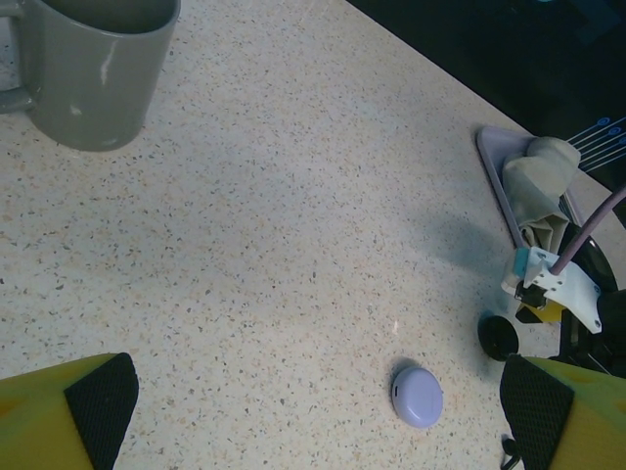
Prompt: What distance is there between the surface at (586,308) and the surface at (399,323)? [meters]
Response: 0.154 meters

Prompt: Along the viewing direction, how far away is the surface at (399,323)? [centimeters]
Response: About 36.3 centimeters from the camera.

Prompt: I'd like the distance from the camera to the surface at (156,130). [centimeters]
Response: I'd say 30.4 centimeters.

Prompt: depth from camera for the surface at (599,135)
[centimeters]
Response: Close to 67.7 centimeters.

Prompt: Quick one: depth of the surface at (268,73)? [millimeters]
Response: The camera is 391 millimeters from the surface at (268,73).

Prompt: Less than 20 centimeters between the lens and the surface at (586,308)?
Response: No

